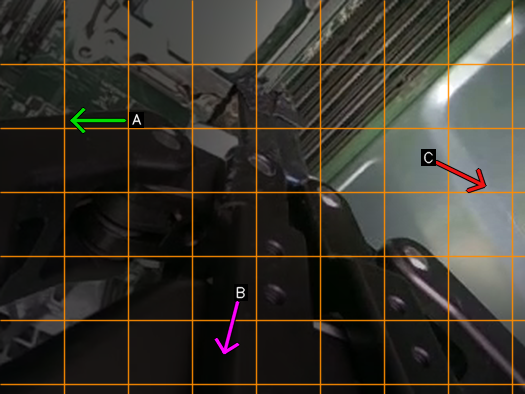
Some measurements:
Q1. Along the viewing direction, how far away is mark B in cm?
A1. ~7.1 centimeters

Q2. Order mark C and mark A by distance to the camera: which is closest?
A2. mark A

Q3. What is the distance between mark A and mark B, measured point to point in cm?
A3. ~5.0 centimeters

